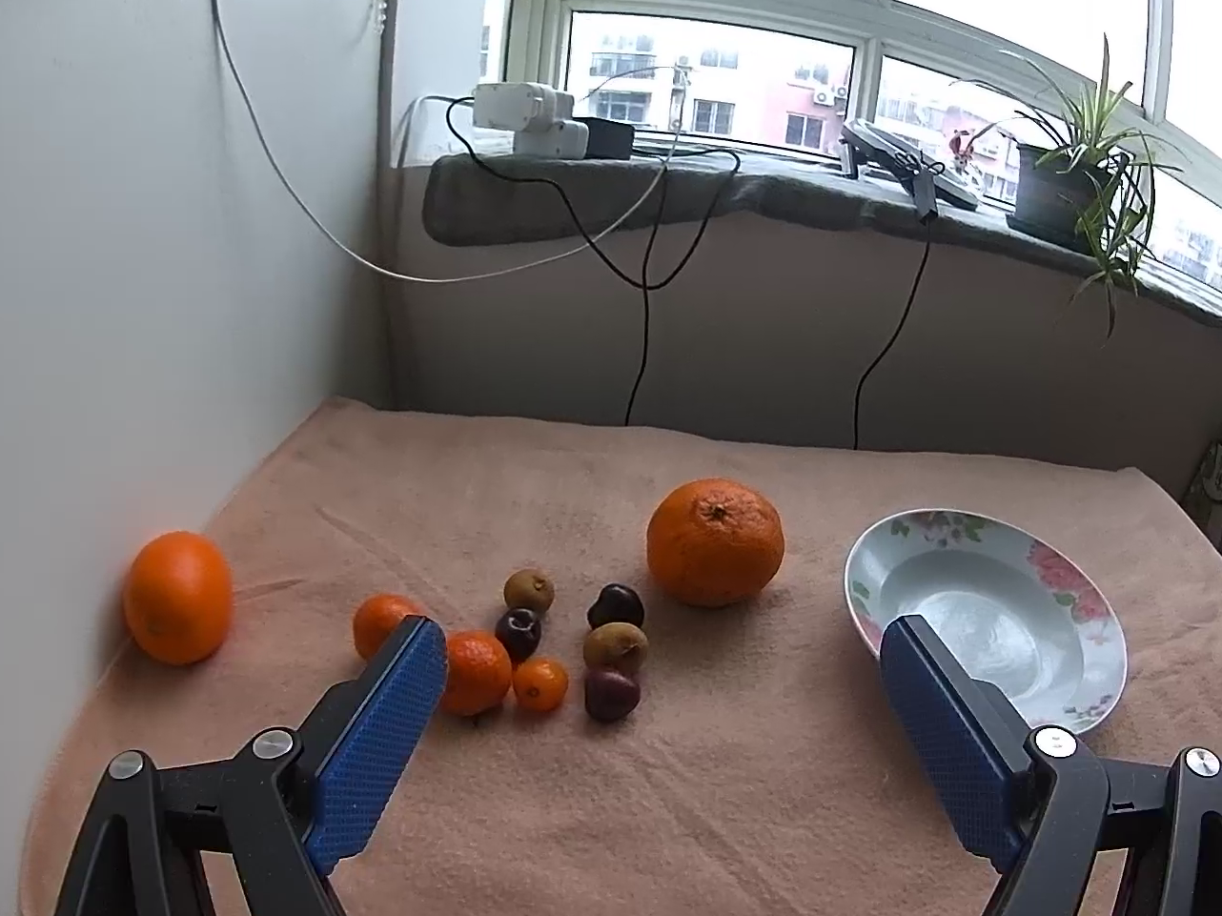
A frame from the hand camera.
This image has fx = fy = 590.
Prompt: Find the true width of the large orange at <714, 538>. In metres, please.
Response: 0.071

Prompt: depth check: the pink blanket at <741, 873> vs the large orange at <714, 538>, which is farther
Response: large orange

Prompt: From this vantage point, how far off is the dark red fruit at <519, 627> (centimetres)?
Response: 26.6

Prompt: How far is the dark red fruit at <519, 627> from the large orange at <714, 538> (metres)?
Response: 0.104

